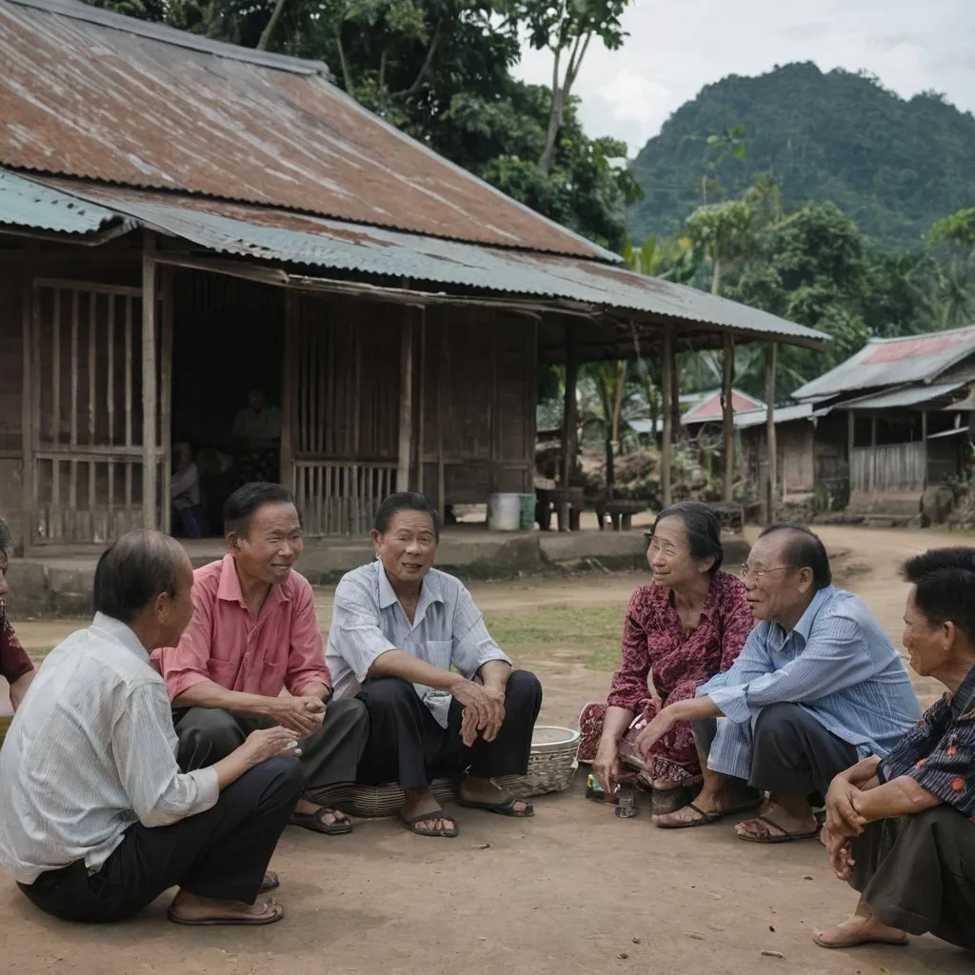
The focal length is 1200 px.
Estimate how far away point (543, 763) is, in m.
4.69
